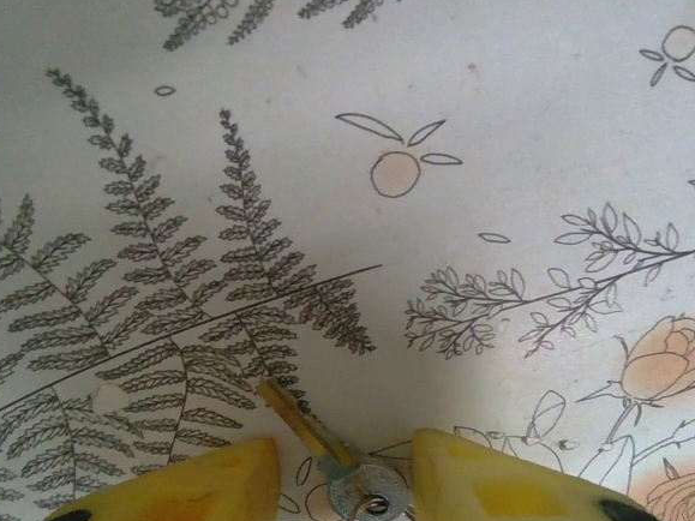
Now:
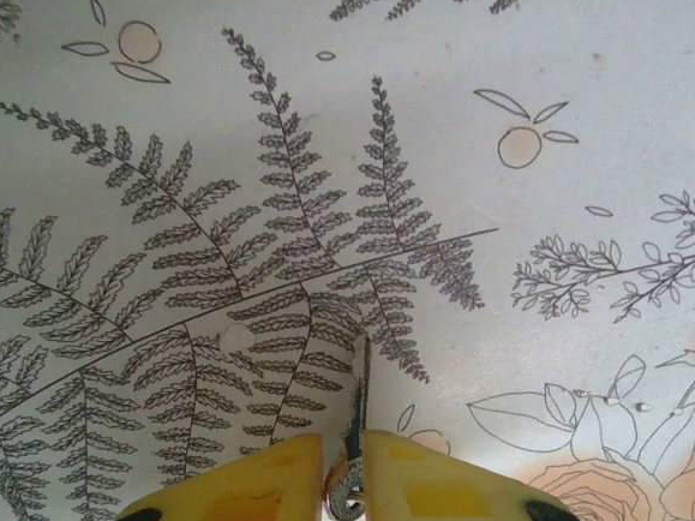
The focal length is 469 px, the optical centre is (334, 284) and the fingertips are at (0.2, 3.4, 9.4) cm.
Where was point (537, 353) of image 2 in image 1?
[441, 395]
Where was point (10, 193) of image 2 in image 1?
out of view
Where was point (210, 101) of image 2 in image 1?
[45, 150]
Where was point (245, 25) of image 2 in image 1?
[72, 64]
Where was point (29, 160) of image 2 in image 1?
out of view
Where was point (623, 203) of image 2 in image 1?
[521, 227]
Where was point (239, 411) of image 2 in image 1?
[123, 473]
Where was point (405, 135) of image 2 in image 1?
[263, 170]
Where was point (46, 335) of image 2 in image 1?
out of view
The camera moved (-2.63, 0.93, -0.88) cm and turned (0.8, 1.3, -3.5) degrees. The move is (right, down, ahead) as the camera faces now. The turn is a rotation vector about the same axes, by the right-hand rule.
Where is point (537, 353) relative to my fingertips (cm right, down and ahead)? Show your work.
Match in image 1: (441, 395)
Lens distortion: small
Without the rotation = (441, 395) rotated by (-0.8, -1.3, 3.5) degrees = (423, 407)
Shift in x = 423 - 537 = -114 px
Pixels from centre = 423 - 334 = 89 px
Depth = (focal length * move right - pixels from centre * move ahead) / shift = (469 * (-2.63) - 89 * (-0.88)) / (-114) = (-1233.47 - (-78.32)) / (-114) = -1155.15 / (-114) = 10.1 cm
Right of the camera = (x - centre x) * depth / focal length = (537 - 334) * 10.1 / 469 = 4.4 cm
Down from the camera = (y - centre y) * depth / focal length = (353 - 284) * 10.1 / 469 = 1.5 cm
Offset = (right, down, depth) - fingertips = (4.4, 1.5, 10.1) - (0.2, 3.4, 9.4) = (4.2, -1.9, 0.7) cm
Between the fingers? no
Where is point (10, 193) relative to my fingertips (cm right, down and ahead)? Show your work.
Match in image 1: out of view, so can't triangulate
Depth by eye ≈ 8.8 cm
Right of the camera = (x - centre x) * depth / focal length = (10 - 334) * 8.8 / 469 = -6.1 cm
Down from the camera = (y - centre y) * depth / focal length = (193 - 284) * 8.8 / 469 = -1.7 cm
Offset = (right, down, depth) - fingertips = (-6.1, -1.7, 8.8) - (0.2, 3.4, 9.4) = (-6.3, -5.1, -0.6) cm
Between the fingers? no
